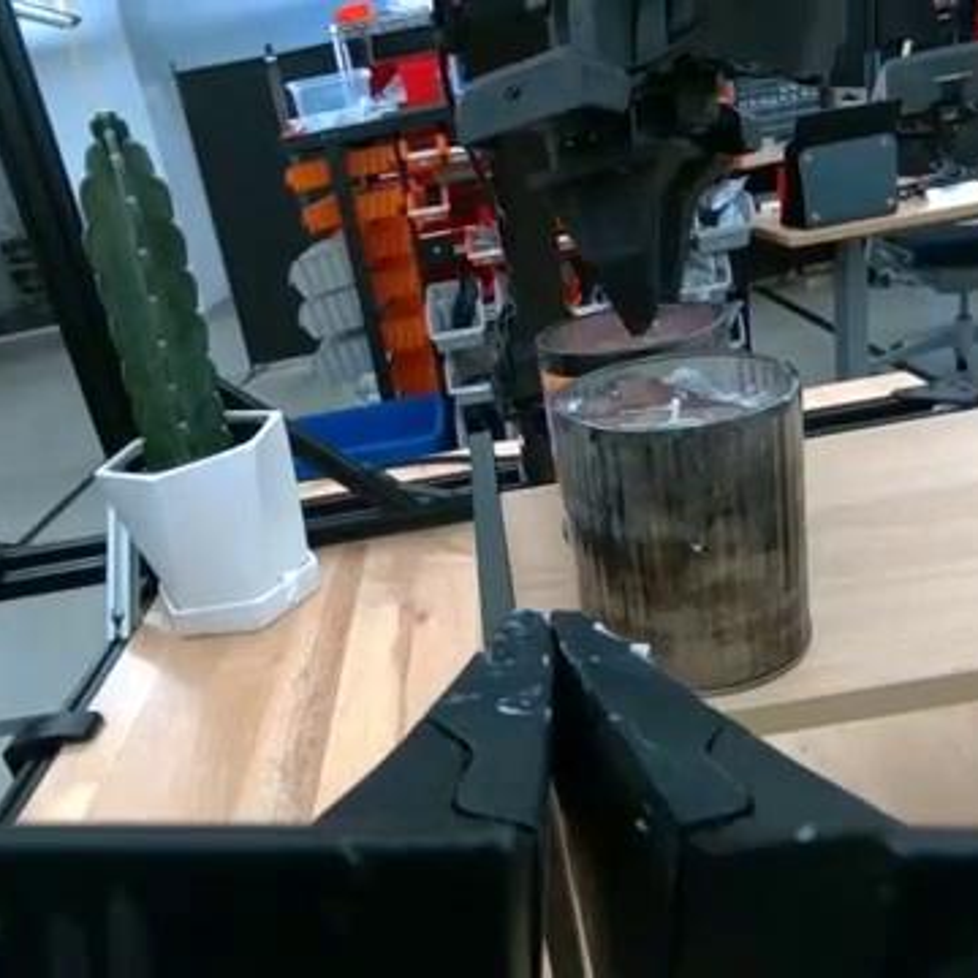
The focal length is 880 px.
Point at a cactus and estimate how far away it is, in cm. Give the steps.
Pixel: (134, 243)
Edges: (101, 116), (193, 460)
Apparent size = √((193 − 101)² + (460 − 116)²) = 356 px
Actual size ≈ 24.1 cm
Distance = focal length × actual size / apparent size = 880 × 24.1 / 356 = 59.6 cm
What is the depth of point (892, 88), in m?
2.81
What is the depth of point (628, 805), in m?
0.07
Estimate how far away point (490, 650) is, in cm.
9.3
